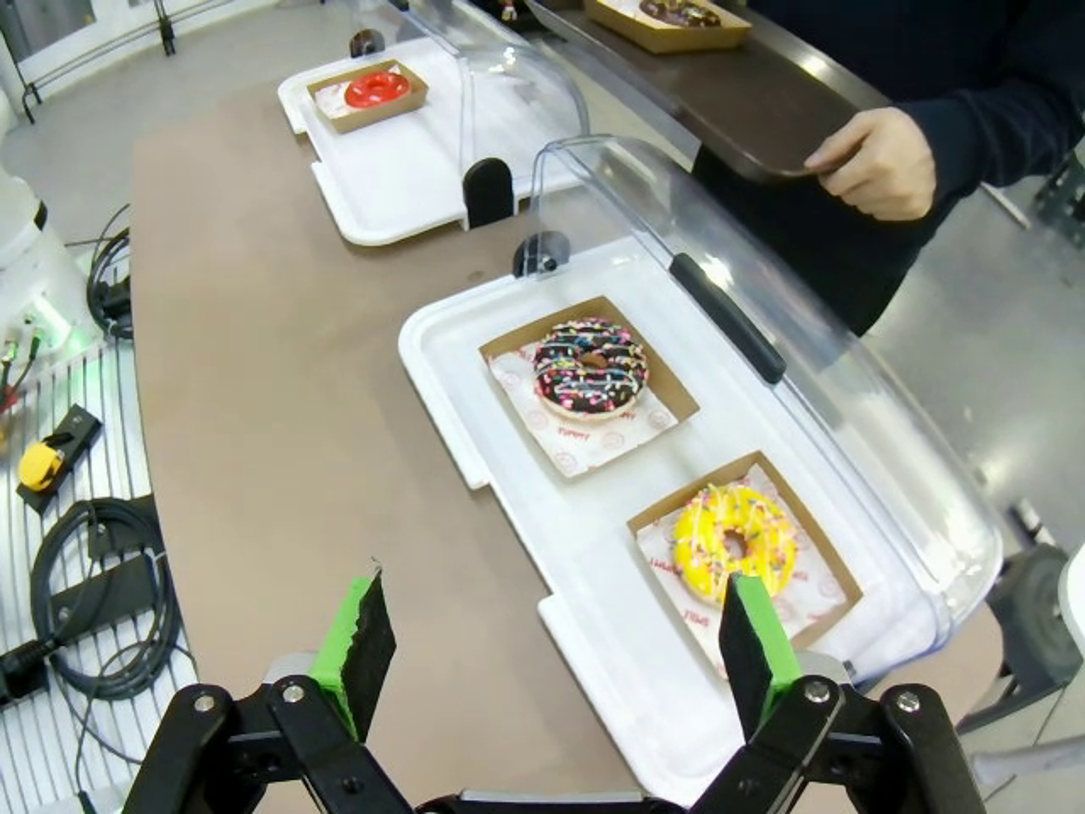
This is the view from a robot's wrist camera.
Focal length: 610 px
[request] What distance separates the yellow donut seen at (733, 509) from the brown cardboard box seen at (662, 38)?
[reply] 17.4 in
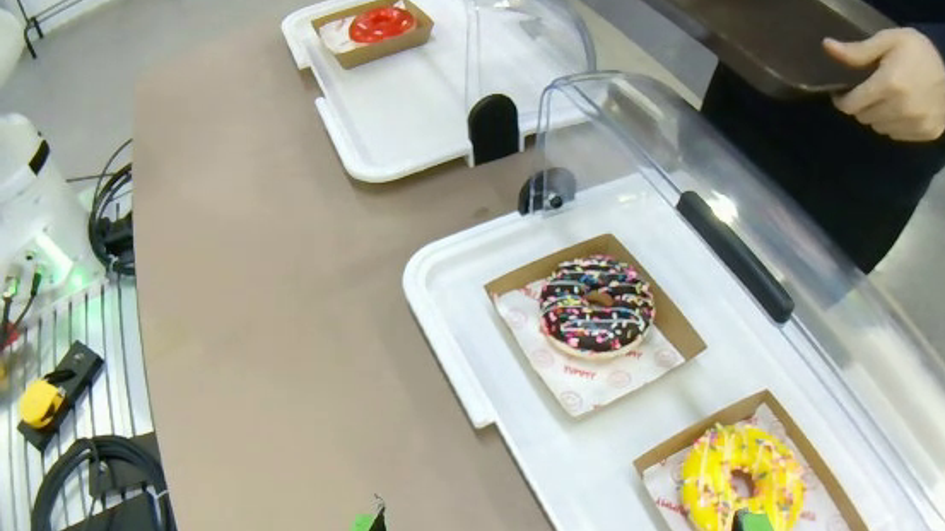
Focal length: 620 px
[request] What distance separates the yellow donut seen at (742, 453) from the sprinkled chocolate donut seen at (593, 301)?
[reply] 6.6 in
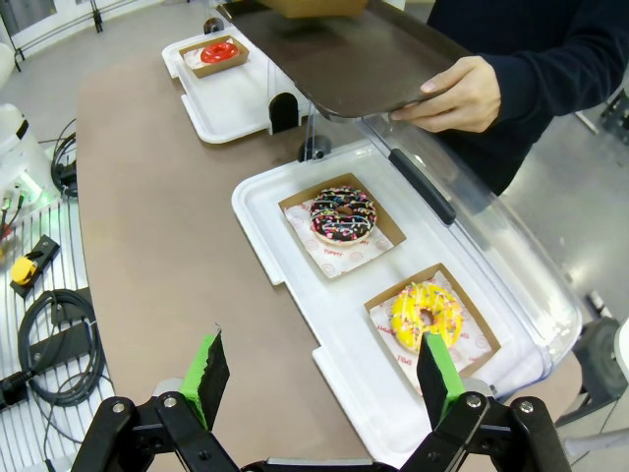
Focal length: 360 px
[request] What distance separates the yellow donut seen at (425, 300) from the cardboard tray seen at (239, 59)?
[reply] 26.0 in
